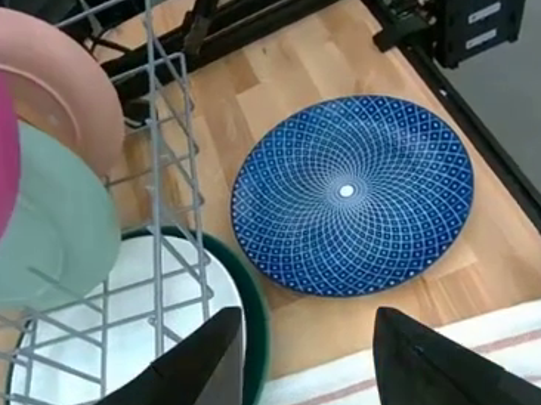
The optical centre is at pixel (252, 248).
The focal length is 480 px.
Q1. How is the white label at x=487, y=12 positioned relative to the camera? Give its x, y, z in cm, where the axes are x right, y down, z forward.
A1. [32.2, -32.5, 65.1]

